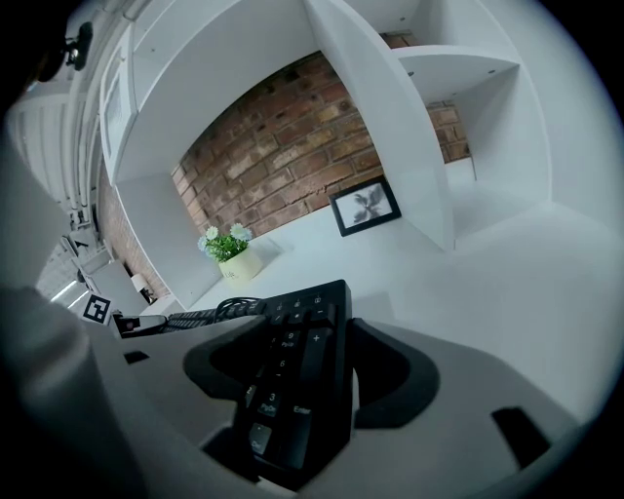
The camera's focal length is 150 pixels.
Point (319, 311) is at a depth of 106 millimetres.
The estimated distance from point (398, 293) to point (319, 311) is 105 millimetres.
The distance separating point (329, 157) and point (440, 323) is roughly 455 millimetres.
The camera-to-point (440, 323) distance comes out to 99 millimetres.
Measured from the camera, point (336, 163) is 403 millimetres away.
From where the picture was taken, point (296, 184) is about 453 millimetres away.
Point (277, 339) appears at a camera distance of 102 millimetres.
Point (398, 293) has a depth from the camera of 152 millimetres.
